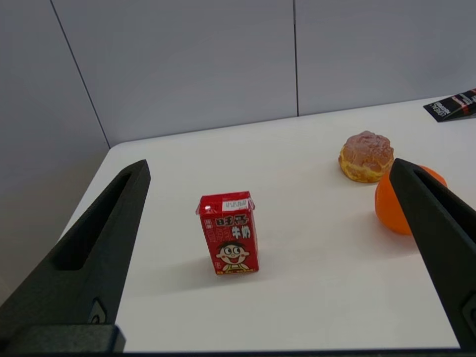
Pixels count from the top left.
Hey, how wide's the red milk carton? A rough figure will do. -> ~2in
What distance separates the orange from the camera? A rough figure will do. -> ~14in
How distant is the red milk carton near x=224, y=209 from the orange near x=389, y=213? A rough figure will do. -> ~7in
